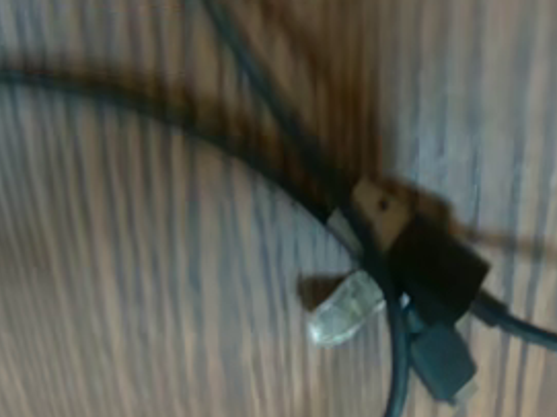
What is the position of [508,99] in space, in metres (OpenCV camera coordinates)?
(0.045, -0.021, 0.128)

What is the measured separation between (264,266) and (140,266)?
2.5 centimetres

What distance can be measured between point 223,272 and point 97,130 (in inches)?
1.46

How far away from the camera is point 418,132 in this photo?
0.423 feet

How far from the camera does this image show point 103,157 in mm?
125

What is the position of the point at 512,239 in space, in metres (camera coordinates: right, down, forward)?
(0.050, 0.007, 0.141)

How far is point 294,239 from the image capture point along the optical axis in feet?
0.45

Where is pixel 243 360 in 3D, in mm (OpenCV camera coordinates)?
(-8, 34, 147)

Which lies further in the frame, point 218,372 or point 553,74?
point 218,372

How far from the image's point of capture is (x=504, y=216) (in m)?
0.14

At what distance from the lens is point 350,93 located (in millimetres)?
124

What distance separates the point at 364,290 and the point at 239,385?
0.04m

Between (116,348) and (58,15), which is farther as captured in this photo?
(116,348)

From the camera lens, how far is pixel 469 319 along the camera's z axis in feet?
0.49

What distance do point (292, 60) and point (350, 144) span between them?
20 mm

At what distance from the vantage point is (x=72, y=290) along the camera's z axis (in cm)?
13.6

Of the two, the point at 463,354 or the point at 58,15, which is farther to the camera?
the point at 463,354

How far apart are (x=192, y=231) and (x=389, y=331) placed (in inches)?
1.94

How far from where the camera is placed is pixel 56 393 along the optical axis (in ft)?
0.48

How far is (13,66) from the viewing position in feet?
0.39

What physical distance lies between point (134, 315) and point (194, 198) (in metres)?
0.03
